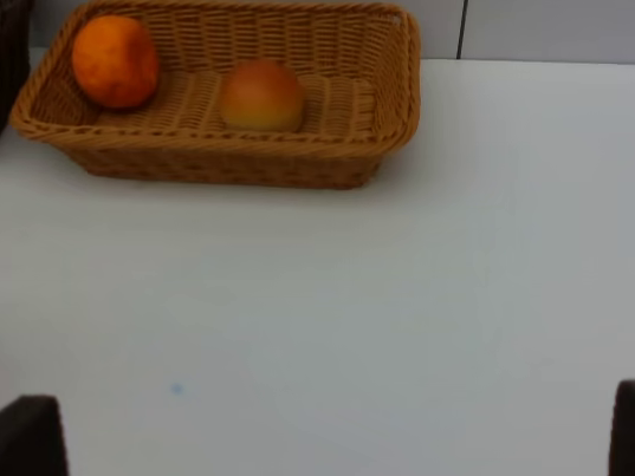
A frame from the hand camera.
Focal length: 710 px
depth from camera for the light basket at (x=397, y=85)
approximately 21.6 inches
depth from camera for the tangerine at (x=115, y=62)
approximately 22.2 inches
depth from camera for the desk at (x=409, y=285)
approximately 18.8 inches
